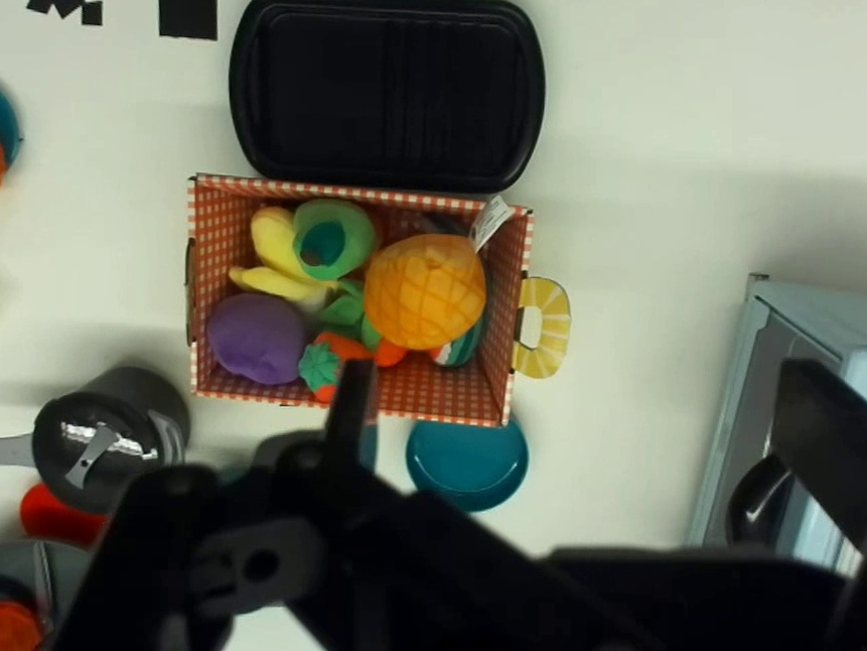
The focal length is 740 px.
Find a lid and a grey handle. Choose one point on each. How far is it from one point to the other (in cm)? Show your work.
Lid: pixel (388, 88), depth ≈ 63.0 cm
Grey handle: pixel (3, 450), depth ≈ 64.4 cm
Gap across the image ≈ 45.9 cm
Depth gap = 64.4 − 63.0 = 1.4 cm
Straight-line distance = √(gap across the image² + depth gap²) = √(45.9² + 1.4²) = 45.9 cm
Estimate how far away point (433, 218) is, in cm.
62.9
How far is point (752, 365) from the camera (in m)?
0.619
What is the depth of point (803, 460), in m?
0.147
